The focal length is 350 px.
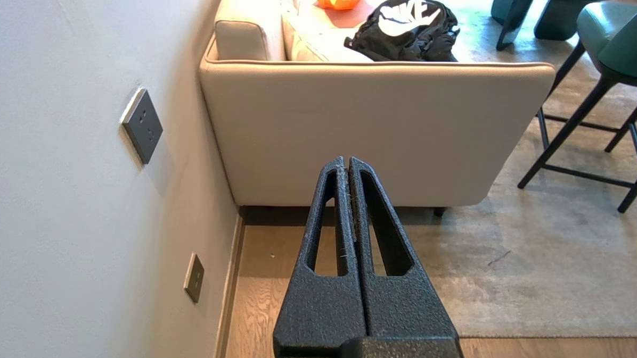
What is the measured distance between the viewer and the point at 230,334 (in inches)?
40.76

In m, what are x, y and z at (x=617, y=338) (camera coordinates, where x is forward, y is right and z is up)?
(1.045, 0.910, -0.487)

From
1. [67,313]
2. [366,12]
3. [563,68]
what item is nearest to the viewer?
[67,313]

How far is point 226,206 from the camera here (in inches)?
42.07

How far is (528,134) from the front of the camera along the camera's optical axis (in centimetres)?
164.4

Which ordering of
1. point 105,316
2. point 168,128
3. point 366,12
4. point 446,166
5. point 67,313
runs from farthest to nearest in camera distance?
point 366,12, point 446,166, point 168,128, point 105,316, point 67,313

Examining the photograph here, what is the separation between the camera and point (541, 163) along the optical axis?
1.322 m

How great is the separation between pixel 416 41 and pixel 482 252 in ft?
2.523

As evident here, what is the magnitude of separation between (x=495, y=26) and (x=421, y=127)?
202.6 centimetres

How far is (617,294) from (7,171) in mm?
1552

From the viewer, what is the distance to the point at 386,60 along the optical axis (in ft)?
3.834

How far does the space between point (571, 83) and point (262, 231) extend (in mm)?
1873

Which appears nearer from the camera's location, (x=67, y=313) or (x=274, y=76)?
(x=67, y=313)

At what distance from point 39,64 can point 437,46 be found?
111.6cm

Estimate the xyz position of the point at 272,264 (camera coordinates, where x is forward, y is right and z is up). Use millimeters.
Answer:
(1192, -157, -295)

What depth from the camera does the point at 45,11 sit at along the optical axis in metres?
0.339

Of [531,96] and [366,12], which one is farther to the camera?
[366,12]

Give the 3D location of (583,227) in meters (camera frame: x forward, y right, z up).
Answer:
(1.300, 0.999, -0.185)

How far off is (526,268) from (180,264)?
1.119m

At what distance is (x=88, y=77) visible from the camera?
1.324 feet

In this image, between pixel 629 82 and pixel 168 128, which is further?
pixel 629 82

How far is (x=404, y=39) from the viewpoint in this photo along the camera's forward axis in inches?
45.86

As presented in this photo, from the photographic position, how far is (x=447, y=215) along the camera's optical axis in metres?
1.326
